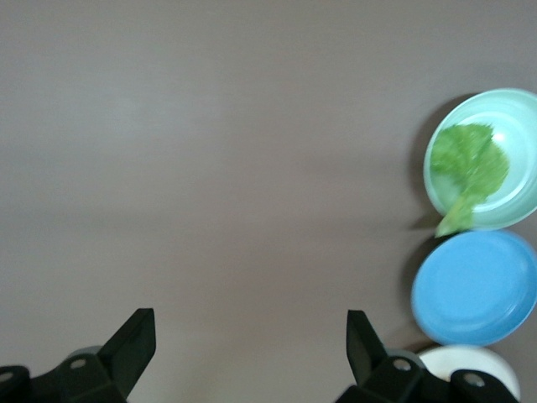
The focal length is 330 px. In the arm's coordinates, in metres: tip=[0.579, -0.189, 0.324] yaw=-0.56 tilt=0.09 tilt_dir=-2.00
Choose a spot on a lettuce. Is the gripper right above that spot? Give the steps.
Lettuce: at (470, 168)
Going straight down, the gripper lands at: (261, 206)
Offset right in the image ≈ 0.303 m
Offset up in the image ≈ 0.053 m
Image right, in the arm's axes = (cos(yaw), sin(yaw)) = (cos(-0.56), sin(-0.56)) = (0.847, -0.531)
Image up, in the arm's axes = (-sin(yaw), cos(yaw)) = (0.531, 0.847)
Move = offset right × image right + offset up × image up = 0.303 × (0.847, -0.531) + 0.053 × (0.531, 0.847) = (0.285, -0.116) m
Target = tip + move = (0.579, -0.189) + (0.285, -0.116) = (0.864, -0.305) m
Length of the move = √(0.285² + (-0.116)²) = 0.308 m
Lined up (within 0.02 m)? 0.308 ≥ 0.02, so no
